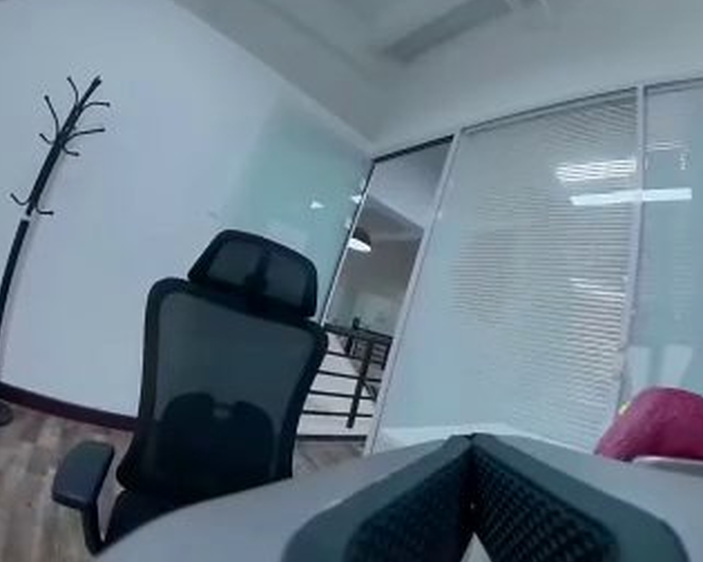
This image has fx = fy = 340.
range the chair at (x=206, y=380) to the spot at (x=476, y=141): 1.78m
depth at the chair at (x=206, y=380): 0.95m
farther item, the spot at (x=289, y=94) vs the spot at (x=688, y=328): The spot at (x=289, y=94)
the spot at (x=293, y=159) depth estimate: 2.39m
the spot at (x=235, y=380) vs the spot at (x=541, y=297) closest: The spot at (x=235, y=380)
